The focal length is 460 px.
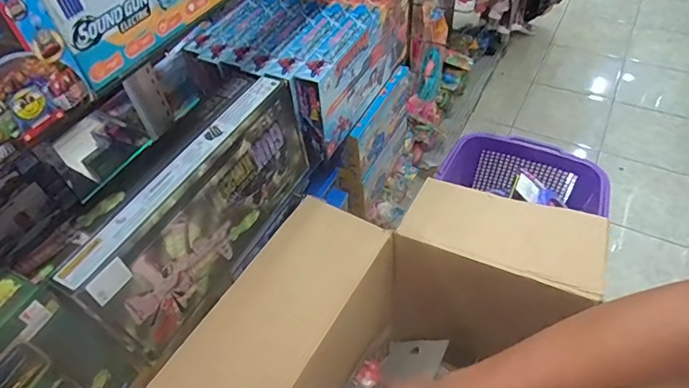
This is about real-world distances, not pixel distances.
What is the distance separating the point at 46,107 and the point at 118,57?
87mm

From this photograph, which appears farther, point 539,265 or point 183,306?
point 183,306

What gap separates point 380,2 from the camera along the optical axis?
2.976 feet

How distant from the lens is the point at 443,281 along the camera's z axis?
64.4 centimetres

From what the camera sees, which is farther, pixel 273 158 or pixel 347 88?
pixel 347 88

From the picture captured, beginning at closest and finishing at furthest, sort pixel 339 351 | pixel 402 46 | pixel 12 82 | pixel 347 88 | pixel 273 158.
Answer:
pixel 12 82 < pixel 339 351 < pixel 273 158 < pixel 347 88 < pixel 402 46

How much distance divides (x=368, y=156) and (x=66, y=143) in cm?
74.4

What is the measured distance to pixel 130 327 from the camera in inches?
23.61

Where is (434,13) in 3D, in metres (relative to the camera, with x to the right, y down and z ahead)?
(0.276, -0.551, 1.403)

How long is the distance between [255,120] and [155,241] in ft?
0.775

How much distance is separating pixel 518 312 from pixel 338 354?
26.4 cm

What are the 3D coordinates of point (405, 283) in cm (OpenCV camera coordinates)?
(9.1, 13.3, 68.6)

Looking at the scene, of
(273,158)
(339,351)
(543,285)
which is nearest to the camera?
(543,285)

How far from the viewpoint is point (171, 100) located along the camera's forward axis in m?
1.152

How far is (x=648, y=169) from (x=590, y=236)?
1.573 meters

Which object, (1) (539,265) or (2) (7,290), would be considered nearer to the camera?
(2) (7,290)

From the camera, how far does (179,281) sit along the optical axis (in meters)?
0.660

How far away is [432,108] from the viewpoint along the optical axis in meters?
1.942

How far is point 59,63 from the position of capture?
388 millimetres

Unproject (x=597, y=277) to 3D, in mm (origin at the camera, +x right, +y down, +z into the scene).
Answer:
(307, 101, 558)

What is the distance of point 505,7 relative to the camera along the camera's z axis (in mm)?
2114

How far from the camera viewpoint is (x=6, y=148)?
0.375 metres

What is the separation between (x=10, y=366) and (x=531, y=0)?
238.6cm
